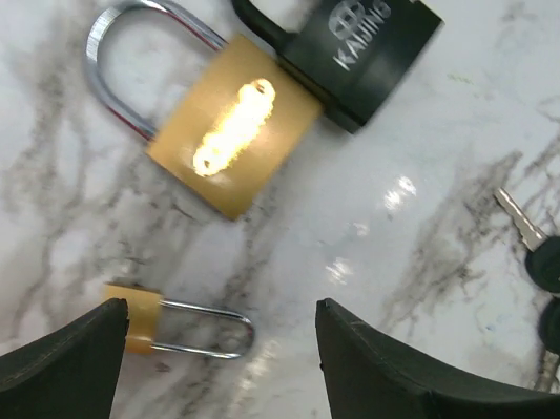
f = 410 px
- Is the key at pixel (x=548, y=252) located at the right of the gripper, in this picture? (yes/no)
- Yes.
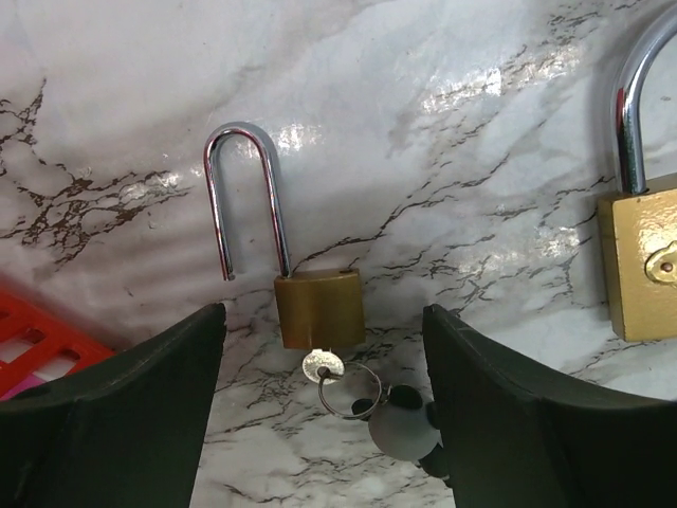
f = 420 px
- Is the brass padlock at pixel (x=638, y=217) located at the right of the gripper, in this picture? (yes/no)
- Yes.
